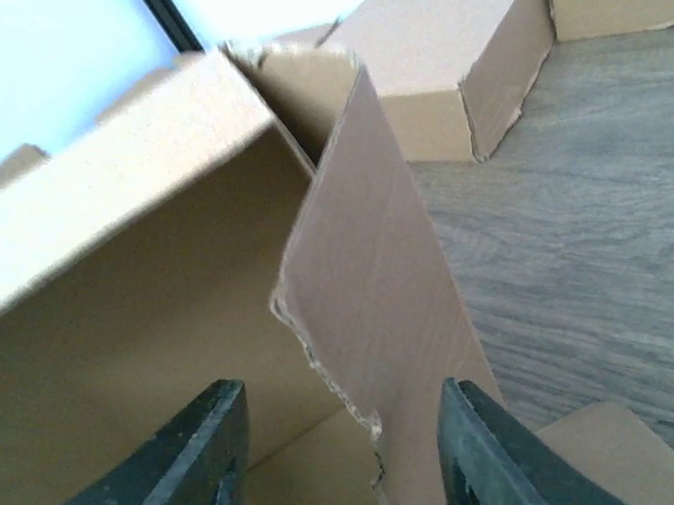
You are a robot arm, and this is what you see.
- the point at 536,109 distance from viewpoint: 351 millimeters
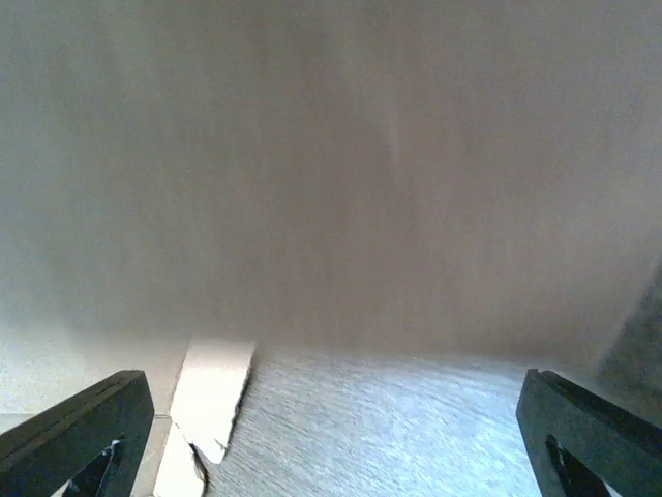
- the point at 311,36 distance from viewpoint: 186 millimeters
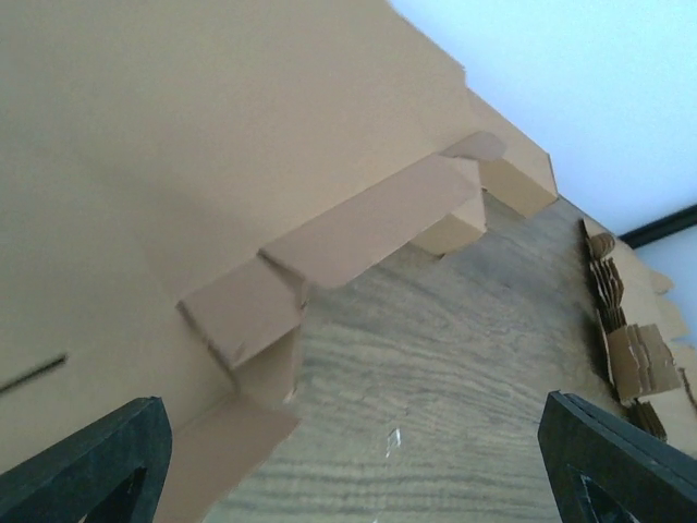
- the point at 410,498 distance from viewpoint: 314 millimeters
